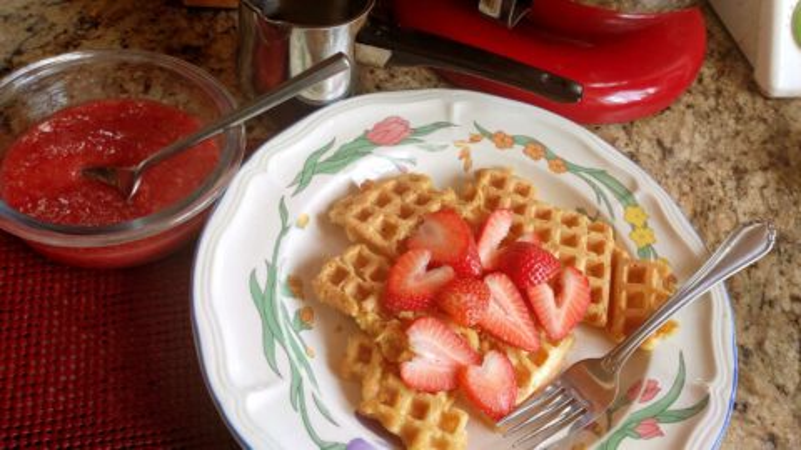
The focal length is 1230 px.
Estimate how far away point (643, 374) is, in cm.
56.9
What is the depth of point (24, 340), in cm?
55.8
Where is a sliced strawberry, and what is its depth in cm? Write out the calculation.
Location: (508, 314)
Edges: (489, 274), (528, 350)
Size in the image = sqrt((528 - 489)^2 + (350 - 274)^2) = 85 px
True size ≈ 4.0 cm
Distance from the camera = focal length * true size / size in the image = 1230 * 4.0 / 85 = 57.9 cm
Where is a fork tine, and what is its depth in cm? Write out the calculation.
Location: (544, 414)
Edges: (504, 434), (574, 399)
Size in the image = sqrt((574 - 504)^2 + (434 - 399)^2) = 78 px
True size ≈ 3.5 cm
Distance from the camera = focal length * true size / size in the image = 1230 * 3.5 / 78 = 55.2 cm
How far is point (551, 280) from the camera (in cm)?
58.8
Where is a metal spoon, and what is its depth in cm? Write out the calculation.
Location: (216, 127)
Edges: (99, 180), (346, 60)
Size in the image = sqrt((346 - 99)^2 + (180 - 60)^2) = 275 px
True size ≈ 13.3 cm
Distance from the camera = focal length * true size / size in the image = 1230 * 13.3 / 275 = 59.5 cm
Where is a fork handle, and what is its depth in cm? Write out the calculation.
Location: (701, 282)
Edges: (604, 365), (771, 224)
Size in the image = sqrt((771 - 604)^2 + (365 - 224)^2) = 219 px
True size ≈ 10.5 cm
Distance from the camera = focal length * true size / size in the image = 1230 * 10.5 / 219 = 59.0 cm
